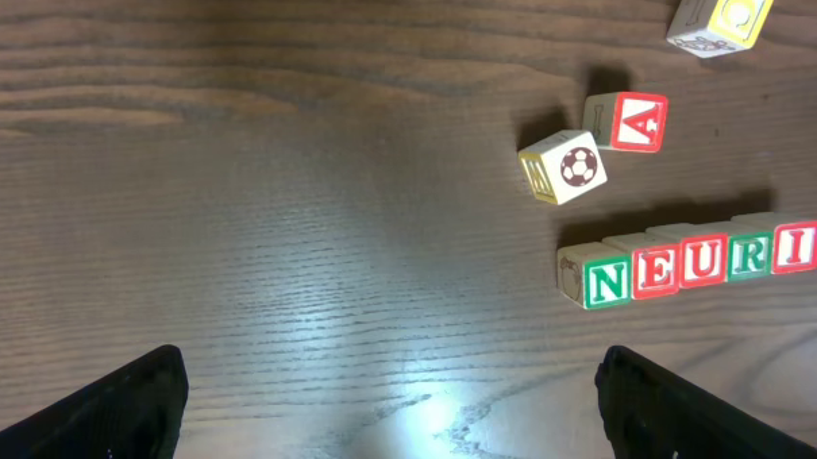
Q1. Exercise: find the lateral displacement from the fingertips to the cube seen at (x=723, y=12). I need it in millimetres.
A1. 176 mm right

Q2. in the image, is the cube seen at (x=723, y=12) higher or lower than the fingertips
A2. higher

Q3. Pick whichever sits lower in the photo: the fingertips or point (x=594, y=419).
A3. point (x=594, y=419)

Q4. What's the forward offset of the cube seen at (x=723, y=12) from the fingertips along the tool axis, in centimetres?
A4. 18.1 cm

